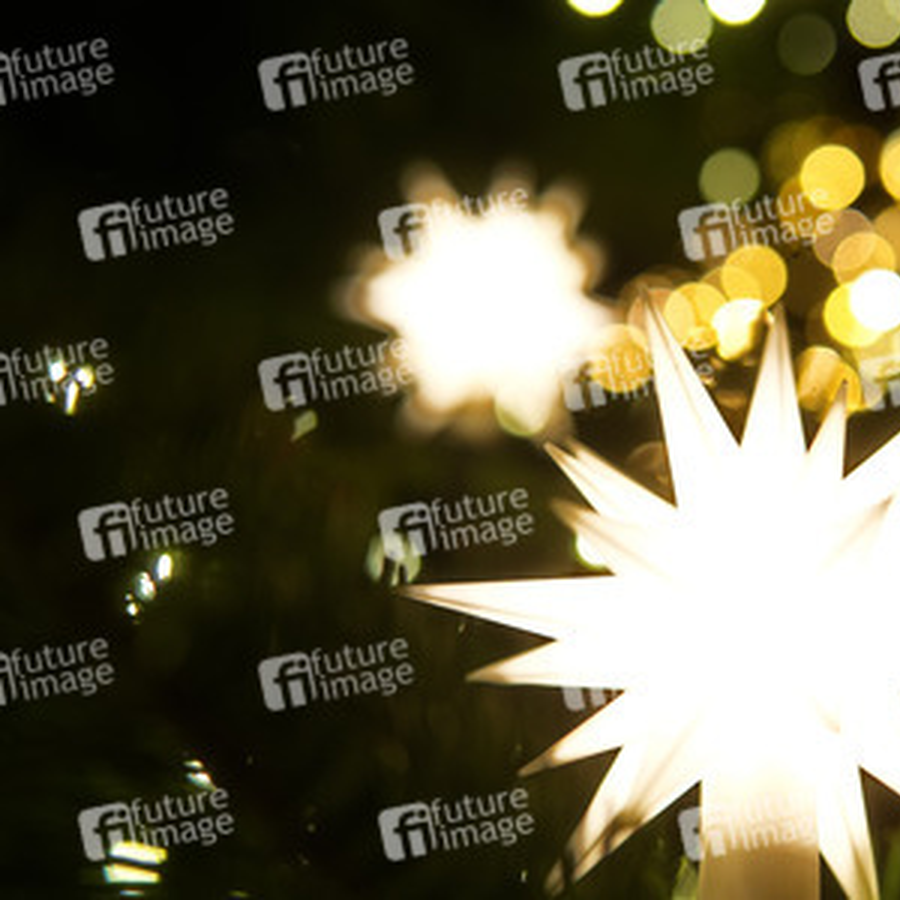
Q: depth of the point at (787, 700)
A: 645 mm.
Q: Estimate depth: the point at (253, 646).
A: 697 mm.
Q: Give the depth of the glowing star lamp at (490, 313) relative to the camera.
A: 852 mm.
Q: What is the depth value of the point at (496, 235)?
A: 868 mm.
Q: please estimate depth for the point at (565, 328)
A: 845 mm.
